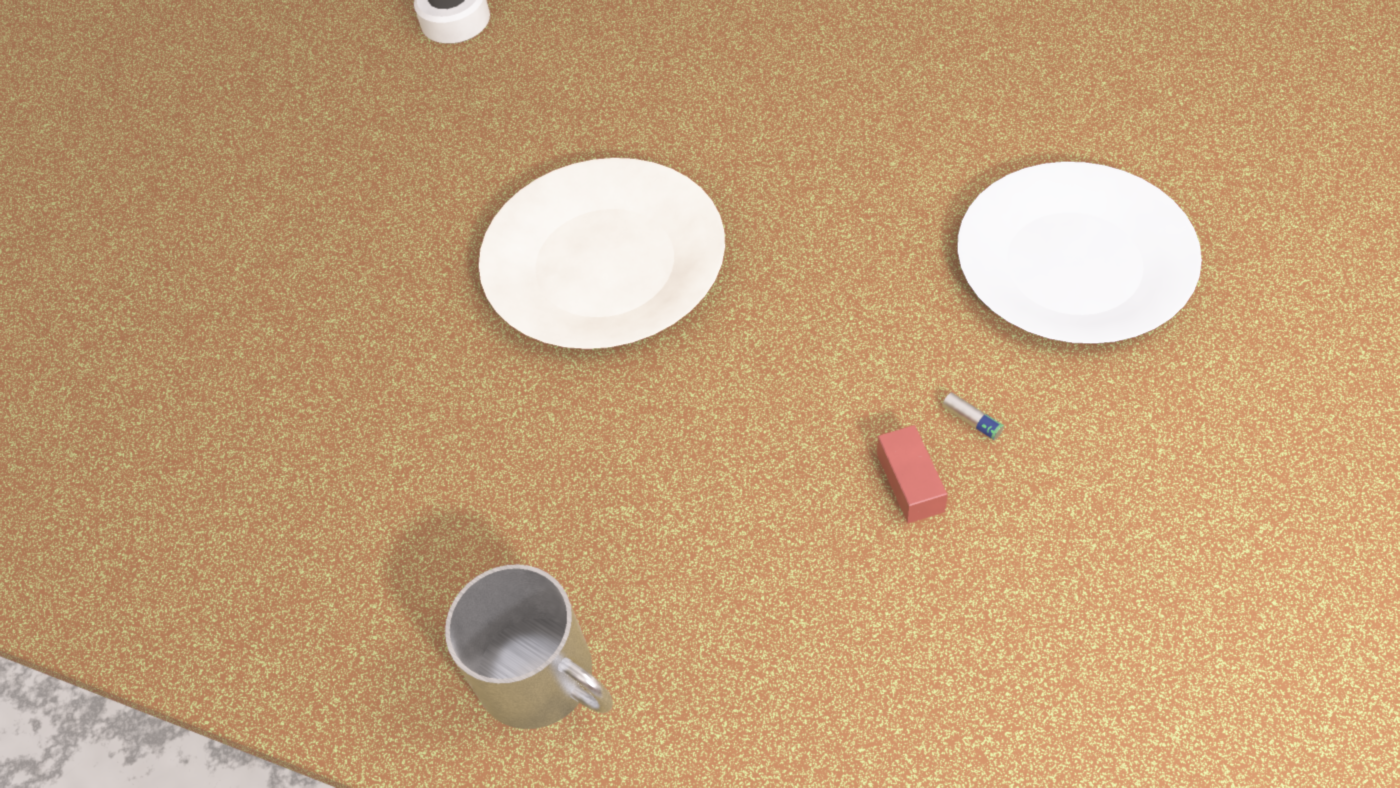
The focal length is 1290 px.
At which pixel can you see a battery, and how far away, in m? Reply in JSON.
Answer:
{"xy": [973, 416], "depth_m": 1.017}

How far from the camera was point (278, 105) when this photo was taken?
1.31m

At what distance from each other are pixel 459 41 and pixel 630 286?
0.39 metres

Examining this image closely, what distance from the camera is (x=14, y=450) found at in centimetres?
110.0

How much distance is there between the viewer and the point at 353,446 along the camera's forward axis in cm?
107.1

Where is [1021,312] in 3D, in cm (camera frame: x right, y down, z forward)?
(26.7, -6.8, 106.8)

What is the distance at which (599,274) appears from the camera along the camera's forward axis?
3.758 feet

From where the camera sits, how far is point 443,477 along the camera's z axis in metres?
1.04

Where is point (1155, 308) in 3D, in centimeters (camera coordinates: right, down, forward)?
(37.4, -7.0, 105.6)

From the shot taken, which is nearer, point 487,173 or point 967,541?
point 967,541

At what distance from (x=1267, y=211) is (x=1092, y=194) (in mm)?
150

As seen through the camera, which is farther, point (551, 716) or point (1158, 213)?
point (1158, 213)

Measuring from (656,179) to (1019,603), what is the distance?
1.666 ft

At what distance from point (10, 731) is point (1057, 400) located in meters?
1.58

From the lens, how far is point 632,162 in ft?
3.92

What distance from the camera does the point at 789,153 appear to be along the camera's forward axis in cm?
121.3

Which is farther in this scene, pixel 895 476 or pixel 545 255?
pixel 545 255

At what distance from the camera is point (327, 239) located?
120.5cm
